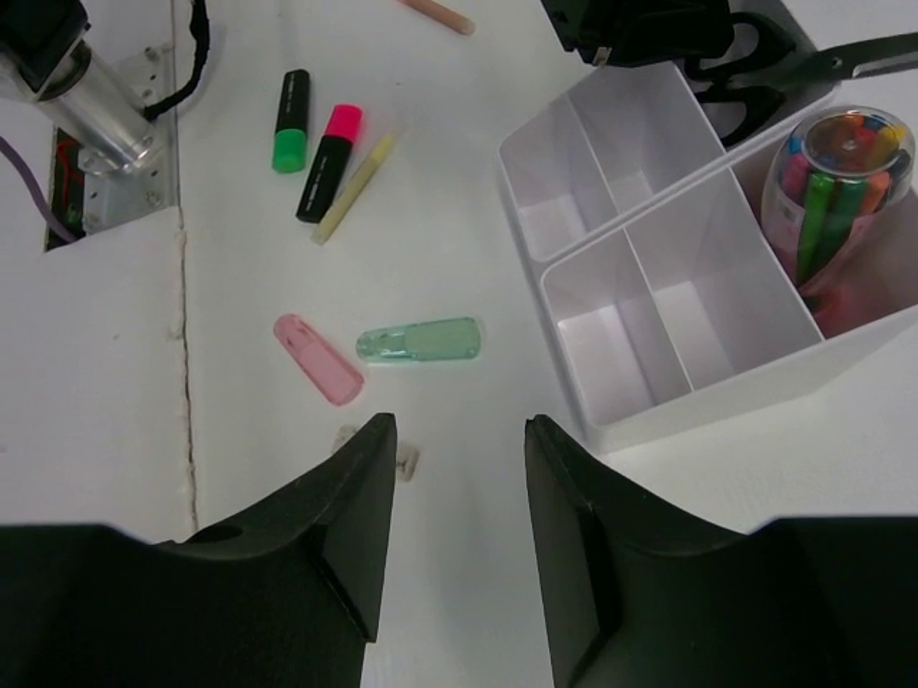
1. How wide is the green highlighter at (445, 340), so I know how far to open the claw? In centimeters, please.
Just about 2.5 cm.
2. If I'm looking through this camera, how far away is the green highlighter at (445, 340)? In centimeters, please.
About 37.4 cm from the camera.
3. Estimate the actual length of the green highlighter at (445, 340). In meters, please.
Maybe 0.086 m.
